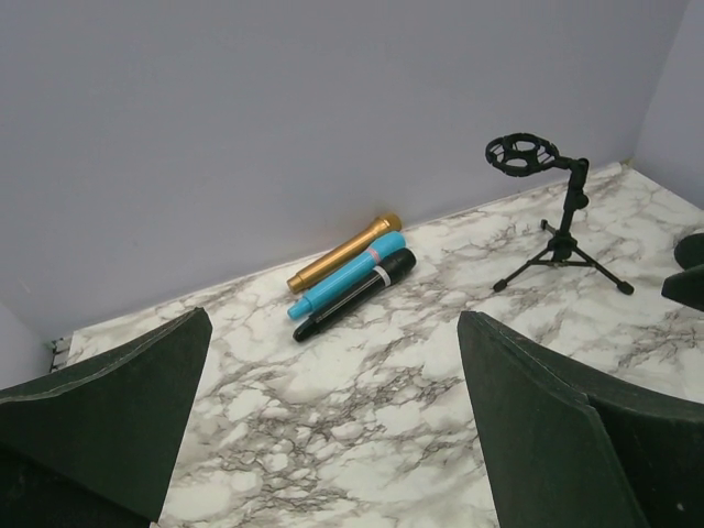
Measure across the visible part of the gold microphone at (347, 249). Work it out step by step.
Real size ≈ 23.0 cm
Edge pixels: (289, 287), (398, 217)
Size in pixels = √((398 − 289)² + (287 − 217)²) = 130 px
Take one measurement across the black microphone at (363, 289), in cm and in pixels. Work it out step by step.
Real size ≈ 23.5 cm
Edge pixels: (296, 340), (413, 253)
Size in pixels = √((413 − 296)² + (340 − 253)²) = 146 px
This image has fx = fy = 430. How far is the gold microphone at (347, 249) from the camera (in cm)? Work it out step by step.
Distance from the camera = focal length × real size / size in pixels = 430 × 23.0 / 130 = 76.1 cm
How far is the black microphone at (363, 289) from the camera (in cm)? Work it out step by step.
Distance from the camera = focal length × real size / size in pixels = 430 × 23.5 / 146 = 69.2 cm
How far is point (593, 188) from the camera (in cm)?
84.3
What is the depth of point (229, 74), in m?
0.56
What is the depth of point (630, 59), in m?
0.75
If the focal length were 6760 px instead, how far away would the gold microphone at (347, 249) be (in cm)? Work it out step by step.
Distance from the camera = focal length × real size / size in pixels = 6760 × 23.0 / 130 = 1196.0 cm
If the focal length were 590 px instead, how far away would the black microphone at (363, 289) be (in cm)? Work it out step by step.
Distance from the camera = focal length × real size / size in pixels = 590 × 23.5 / 146 = 95.0 cm
